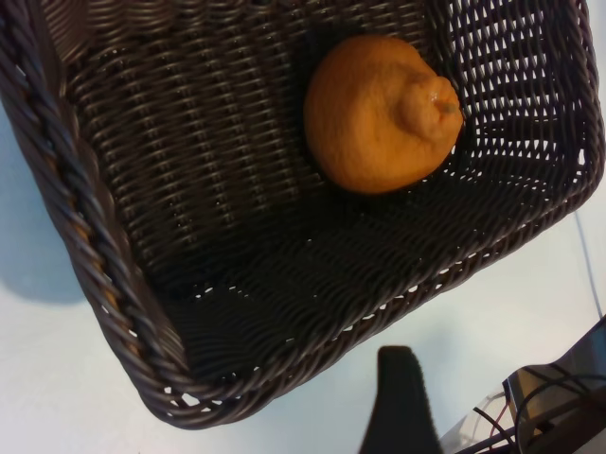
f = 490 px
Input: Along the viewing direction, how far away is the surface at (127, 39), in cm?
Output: 23
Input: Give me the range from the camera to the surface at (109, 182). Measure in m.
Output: 0.23
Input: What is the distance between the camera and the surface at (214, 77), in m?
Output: 0.26
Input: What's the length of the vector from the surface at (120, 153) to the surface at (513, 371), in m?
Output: 0.35
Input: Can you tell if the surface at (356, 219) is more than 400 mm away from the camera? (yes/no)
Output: No
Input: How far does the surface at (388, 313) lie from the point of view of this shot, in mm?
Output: 227
